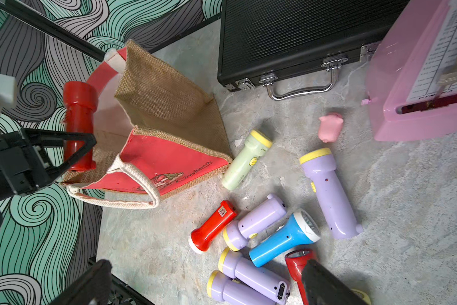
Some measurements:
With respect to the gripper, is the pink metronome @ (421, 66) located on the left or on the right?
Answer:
right
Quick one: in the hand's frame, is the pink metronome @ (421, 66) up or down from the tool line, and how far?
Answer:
82 mm up
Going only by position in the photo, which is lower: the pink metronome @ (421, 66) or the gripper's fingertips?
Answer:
the gripper's fingertips
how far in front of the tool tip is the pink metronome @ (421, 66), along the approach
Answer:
approx. 130 mm
